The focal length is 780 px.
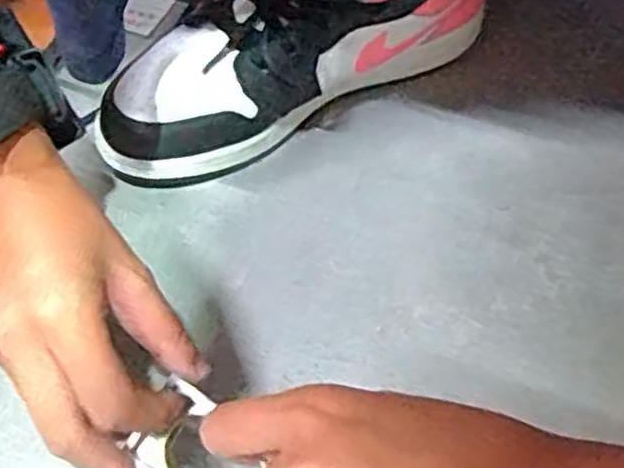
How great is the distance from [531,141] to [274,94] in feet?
0.514

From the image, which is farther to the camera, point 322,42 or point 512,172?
point 512,172

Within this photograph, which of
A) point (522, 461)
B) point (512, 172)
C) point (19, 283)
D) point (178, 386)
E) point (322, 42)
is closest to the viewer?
point (522, 461)

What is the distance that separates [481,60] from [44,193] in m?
0.307

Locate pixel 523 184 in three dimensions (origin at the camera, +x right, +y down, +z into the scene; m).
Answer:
(0.118, -0.028, 0.454)

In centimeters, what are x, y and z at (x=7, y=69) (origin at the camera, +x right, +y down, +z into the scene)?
(-12.0, -6.5, 29.4)

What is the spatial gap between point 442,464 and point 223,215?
236mm

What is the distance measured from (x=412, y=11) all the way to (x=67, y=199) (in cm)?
21.7

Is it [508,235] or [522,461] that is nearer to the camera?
[522,461]

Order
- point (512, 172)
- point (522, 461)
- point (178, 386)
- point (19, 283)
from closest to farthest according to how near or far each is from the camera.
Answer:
point (522, 461), point (19, 283), point (178, 386), point (512, 172)

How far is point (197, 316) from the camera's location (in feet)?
1.301

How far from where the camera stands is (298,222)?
0.434 m

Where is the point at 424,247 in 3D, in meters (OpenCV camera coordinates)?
(0.059, 0.007, 0.427)

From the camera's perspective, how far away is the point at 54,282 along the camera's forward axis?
0.281 meters

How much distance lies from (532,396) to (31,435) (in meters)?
0.242

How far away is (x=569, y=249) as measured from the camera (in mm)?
436

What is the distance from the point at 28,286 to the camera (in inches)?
11.05

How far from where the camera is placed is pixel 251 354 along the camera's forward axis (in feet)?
1.271

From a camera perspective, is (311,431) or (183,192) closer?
(311,431)

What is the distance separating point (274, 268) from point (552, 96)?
208mm

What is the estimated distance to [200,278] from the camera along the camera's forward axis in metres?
0.411

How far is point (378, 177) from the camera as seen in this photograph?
452mm

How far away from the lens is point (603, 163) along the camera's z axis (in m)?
0.464
